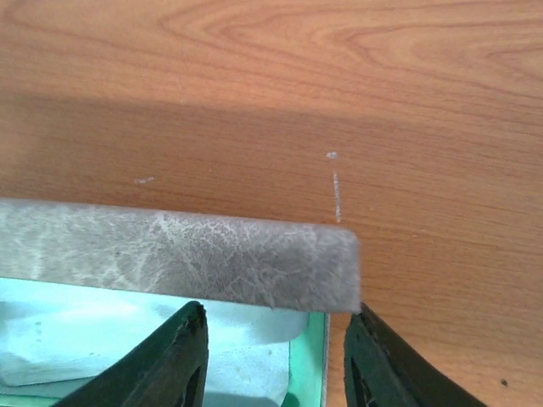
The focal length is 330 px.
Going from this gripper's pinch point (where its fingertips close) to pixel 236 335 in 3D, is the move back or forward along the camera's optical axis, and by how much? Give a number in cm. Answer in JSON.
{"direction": "forward", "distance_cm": 4.2}

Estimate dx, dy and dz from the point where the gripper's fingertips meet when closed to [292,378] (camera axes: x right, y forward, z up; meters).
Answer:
(0.007, 0.037, -0.038)

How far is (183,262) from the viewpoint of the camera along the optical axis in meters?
0.07

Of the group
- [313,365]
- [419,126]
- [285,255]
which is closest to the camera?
[285,255]

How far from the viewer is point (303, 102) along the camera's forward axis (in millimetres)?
162

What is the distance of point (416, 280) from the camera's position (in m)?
0.14

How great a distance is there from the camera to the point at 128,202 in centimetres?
15.8

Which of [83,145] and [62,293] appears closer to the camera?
[62,293]

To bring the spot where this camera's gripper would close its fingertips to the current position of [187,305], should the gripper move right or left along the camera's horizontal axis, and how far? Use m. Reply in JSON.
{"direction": "left", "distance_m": 0.024}

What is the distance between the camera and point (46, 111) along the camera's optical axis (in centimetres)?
17.2

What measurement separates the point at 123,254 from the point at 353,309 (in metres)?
0.05

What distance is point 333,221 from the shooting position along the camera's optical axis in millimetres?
149

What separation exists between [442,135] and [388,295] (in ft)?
0.26

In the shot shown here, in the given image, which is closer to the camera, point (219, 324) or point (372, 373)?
point (372, 373)

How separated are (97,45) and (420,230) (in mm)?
190

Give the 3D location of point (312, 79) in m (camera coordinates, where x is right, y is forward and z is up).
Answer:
(0.021, 0.164, 0.061)

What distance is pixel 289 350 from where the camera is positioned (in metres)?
0.14

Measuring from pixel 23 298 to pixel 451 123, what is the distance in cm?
21.1

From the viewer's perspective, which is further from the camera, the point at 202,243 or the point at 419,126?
the point at 419,126

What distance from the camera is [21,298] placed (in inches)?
5.77

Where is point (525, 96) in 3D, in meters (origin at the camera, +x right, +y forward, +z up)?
(0.120, 0.155, 0.050)

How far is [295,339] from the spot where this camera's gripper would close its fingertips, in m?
0.05

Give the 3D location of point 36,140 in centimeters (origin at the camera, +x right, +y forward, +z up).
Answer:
(-12.1, 16.8, 3.2)

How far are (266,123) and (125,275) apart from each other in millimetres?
112

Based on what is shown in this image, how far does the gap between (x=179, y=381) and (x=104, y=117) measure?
0.462 feet

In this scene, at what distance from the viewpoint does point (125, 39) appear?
177 millimetres

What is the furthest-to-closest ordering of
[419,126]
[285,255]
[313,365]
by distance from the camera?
[419,126] > [313,365] > [285,255]
